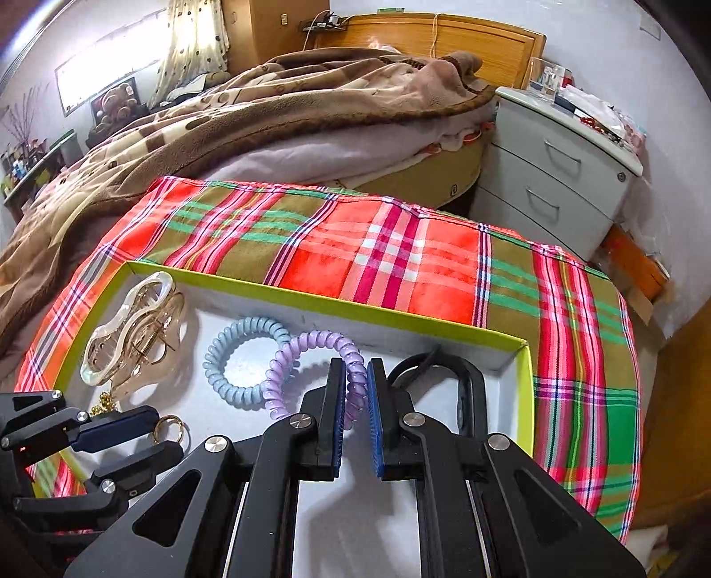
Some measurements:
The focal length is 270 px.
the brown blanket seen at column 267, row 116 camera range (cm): 38.9
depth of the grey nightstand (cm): 46.2
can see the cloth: true
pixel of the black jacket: not visible
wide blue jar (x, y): not in the image
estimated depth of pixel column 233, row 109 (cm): 57.6
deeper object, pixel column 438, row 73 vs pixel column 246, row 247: pixel column 438, row 73
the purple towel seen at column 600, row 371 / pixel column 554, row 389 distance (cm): no purple towel in this image
